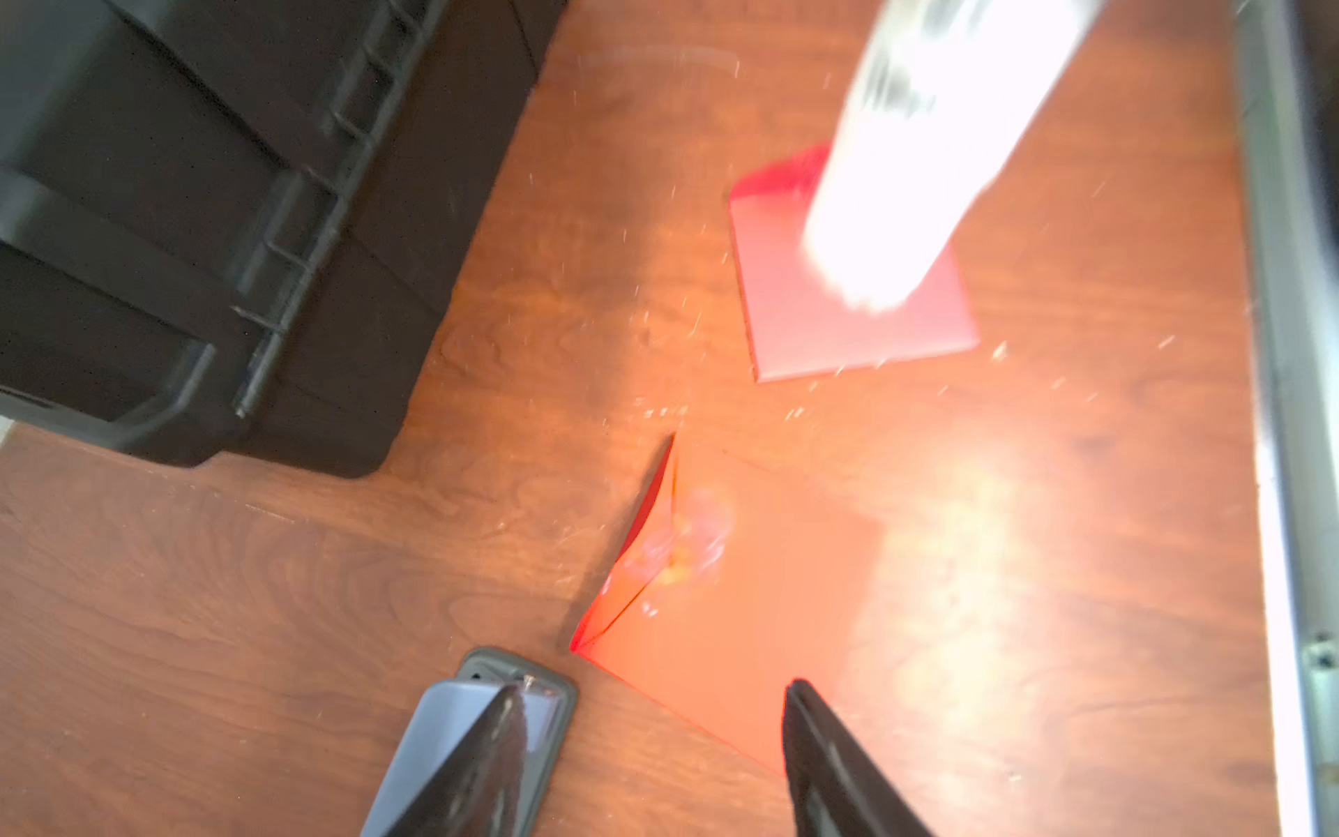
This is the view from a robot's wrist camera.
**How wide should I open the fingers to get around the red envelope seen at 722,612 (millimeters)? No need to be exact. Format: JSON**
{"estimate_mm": 134}

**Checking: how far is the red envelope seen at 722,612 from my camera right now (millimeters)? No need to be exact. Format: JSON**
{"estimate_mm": 262}

